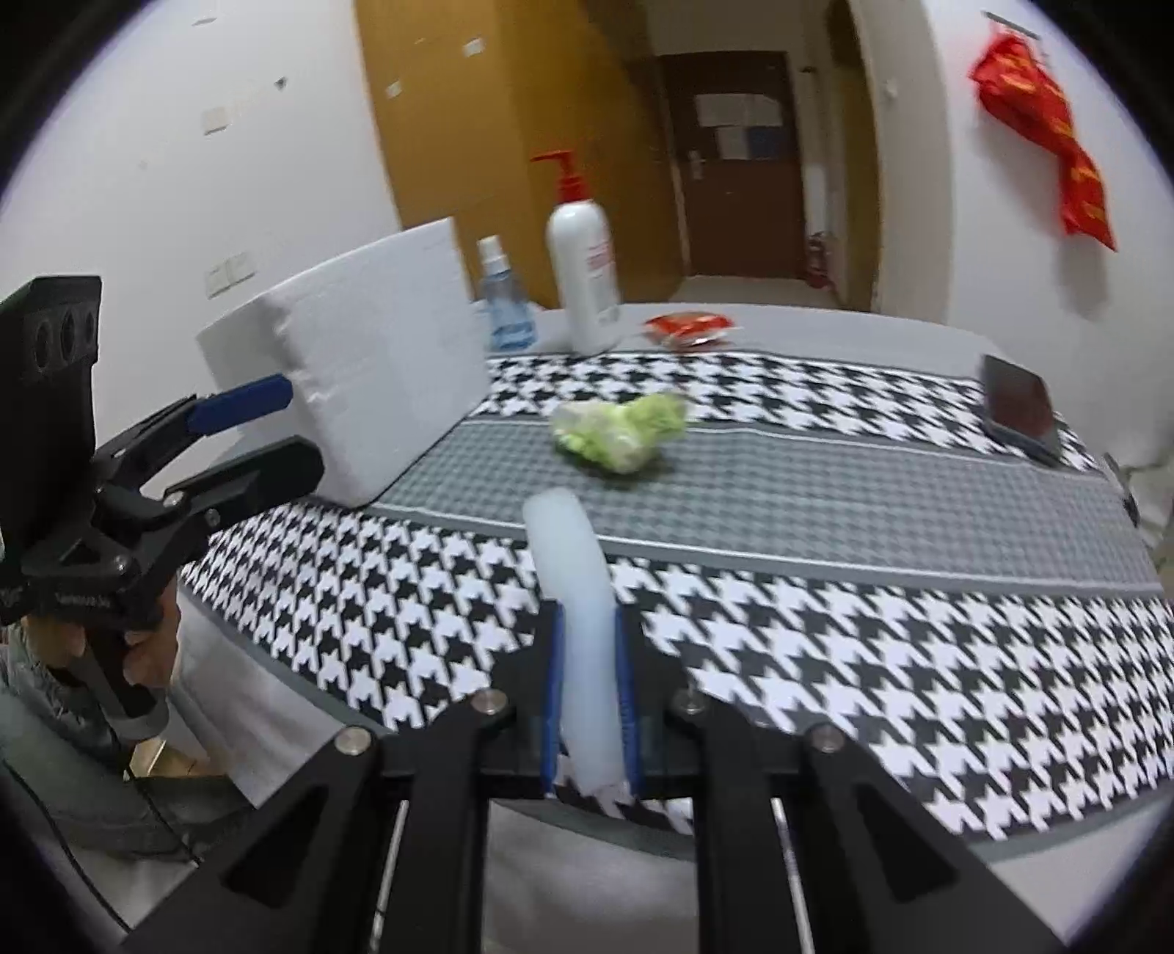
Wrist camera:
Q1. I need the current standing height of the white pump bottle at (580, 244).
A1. 6.2 inches.

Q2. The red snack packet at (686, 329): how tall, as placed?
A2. 1.0 inches.

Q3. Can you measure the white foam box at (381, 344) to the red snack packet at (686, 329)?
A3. 10.0 inches.

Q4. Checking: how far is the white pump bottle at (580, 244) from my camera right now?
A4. 13.6 inches.

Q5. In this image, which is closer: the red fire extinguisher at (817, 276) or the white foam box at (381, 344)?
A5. The white foam box.

